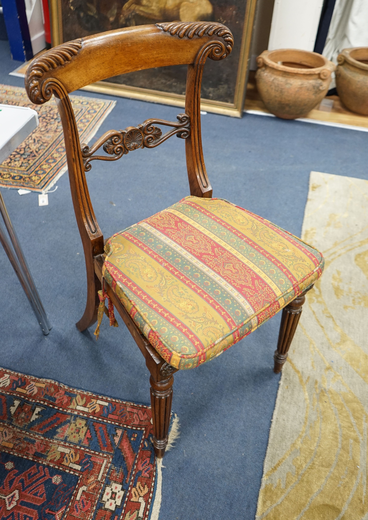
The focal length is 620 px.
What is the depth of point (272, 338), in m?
1.731
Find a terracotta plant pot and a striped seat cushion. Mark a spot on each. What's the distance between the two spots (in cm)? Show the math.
Terracotta plant pot: at (292, 81), depth ≈ 260.8 cm
Striped seat cushion: at (205, 276), depth ≈ 129.9 cm
Offset in the image plane ≈ 89.2 cm
Depth offset = 260.8 - 129.9 = 130.9 cm
Distance = sqrt(offset in the image plane^2 + depth offset^2) = sqrt(89.2^2 + 130.9^2) = 158.4 cm
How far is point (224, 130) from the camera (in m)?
2.687
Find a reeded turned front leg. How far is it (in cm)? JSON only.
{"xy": [160, 397], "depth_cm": 129.2}
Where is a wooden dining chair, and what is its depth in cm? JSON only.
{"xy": [181, 243], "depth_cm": 136.8}
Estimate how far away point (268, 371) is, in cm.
164.5
